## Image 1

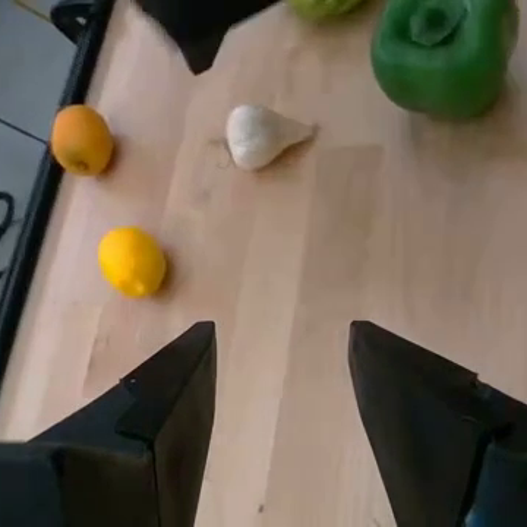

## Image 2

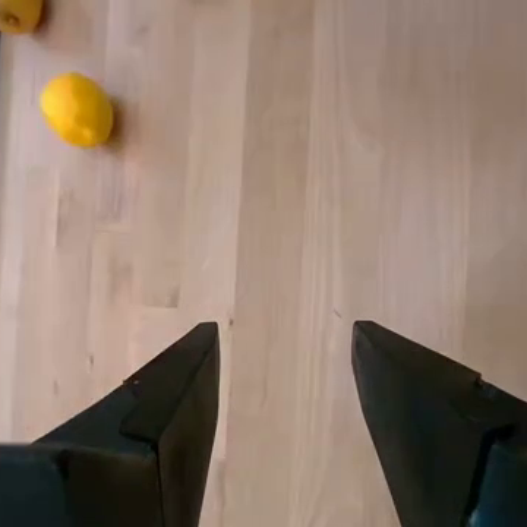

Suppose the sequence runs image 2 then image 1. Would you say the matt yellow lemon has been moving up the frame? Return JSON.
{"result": "no"}
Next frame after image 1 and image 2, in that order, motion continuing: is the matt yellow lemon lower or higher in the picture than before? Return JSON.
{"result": "higher"}
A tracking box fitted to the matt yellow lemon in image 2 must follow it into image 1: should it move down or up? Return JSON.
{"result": "down"}
